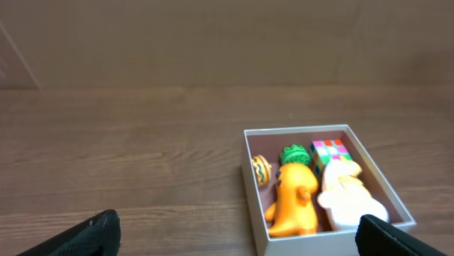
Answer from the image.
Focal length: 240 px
1. gap between jaw tips and the green toy at (294, 155)? (in meters) Reply in plain English.
That's about 0.350 m.
2. How far ahead of the fingertips is the white plush toy at (346, 200), measured along the gripper's pointing direction? (in meters) Reply in plain English.
I'd say 0.196 m.
3. How far left or right of the fingertips is the orange dinosaur toy at (291, 212)? (in meters) Reply in plain English.
Best guess: 0.073 m right.
4. Which way should I jog the tool to line it up with the white plush toy at (346, 200), left or right? Reply in plain English.
Right, judging by the image.
5. does the colourful cube fall within 0.2 m of gripper tips
no
6. how far till the fingertips are even with the orange dinosaur toy at (291, 212)
(in meters) Reply in plain English.
That'd be 0.185 m.
